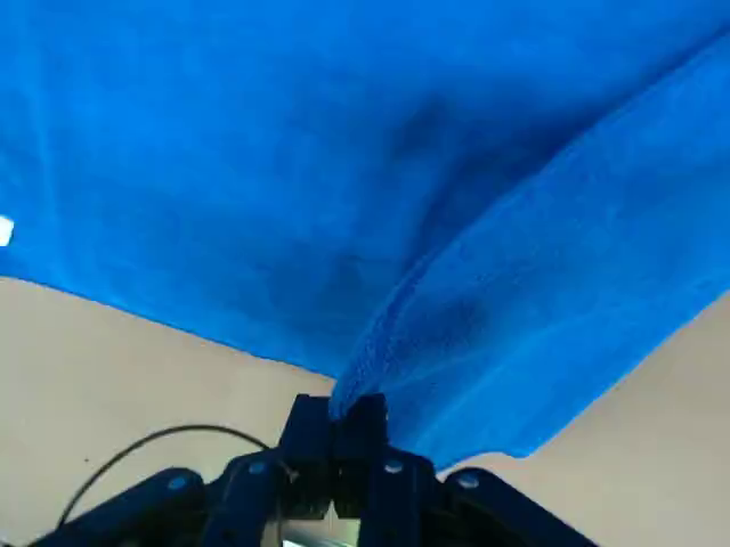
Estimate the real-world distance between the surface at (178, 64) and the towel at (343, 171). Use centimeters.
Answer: 10.5 centimeters.
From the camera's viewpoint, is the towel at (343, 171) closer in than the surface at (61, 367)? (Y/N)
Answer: Y.
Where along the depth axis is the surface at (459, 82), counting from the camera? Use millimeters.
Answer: 219 millimeters.
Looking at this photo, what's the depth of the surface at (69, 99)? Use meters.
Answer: 0.256 meters.
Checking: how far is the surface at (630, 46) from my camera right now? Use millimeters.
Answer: 201 millimeters.
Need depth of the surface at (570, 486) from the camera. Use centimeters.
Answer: 37.0 centimeters.
